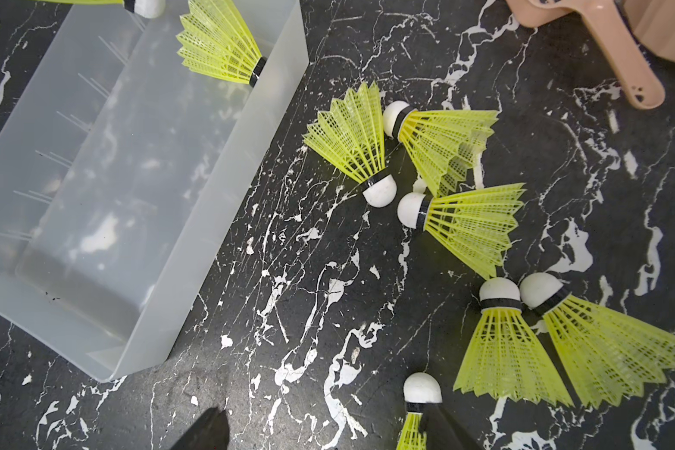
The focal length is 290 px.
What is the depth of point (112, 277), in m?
0.26
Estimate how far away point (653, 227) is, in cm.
22.4
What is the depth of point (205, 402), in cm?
23.8
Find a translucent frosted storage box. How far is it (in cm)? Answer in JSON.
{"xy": [83, 237], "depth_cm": 26.5}
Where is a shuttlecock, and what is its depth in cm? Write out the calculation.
Pixel: (615, 352)
Opposite edges: (572, 383), (608, 309)
Size in pixels = sqrt((608 - 572)^2 + (383 - 309)^2) = 82 px
Physical size: about 5.1 cm
Distance = focal length * physical size / size in pixels = 290 * 5.1 / 82 = 18.0 cm
